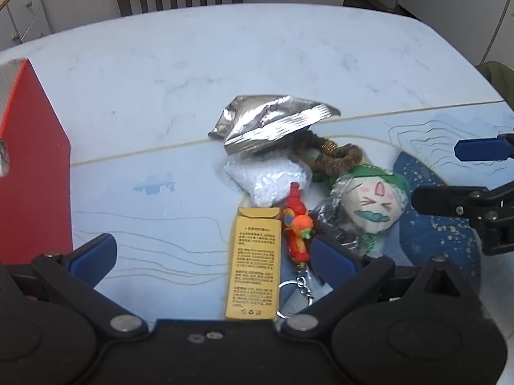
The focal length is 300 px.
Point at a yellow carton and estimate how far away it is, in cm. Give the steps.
Position in the image: (255, 272)
Edge pixels: (229, 262), (280, 264)
Size in pixels = √((280 − 229)² + (264 − 262)²) = 51 px
Actual size ≈ 3.2 cm
Depth = focal length × actual size / size in pixels = 300 × 3.2 / 51 = 18.8 cm
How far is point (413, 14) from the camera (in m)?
1.841
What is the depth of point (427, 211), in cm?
15.2
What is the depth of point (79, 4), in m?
0.929
